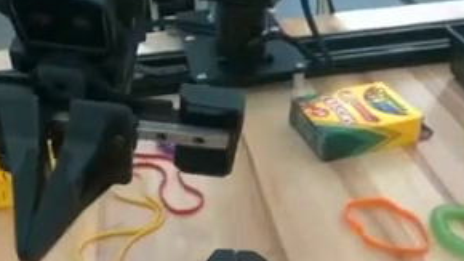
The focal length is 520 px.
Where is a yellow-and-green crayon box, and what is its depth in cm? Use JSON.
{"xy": [354, 120], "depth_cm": 46.0}
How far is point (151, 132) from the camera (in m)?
0.274
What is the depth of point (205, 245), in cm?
38.7
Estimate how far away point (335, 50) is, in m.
0.606
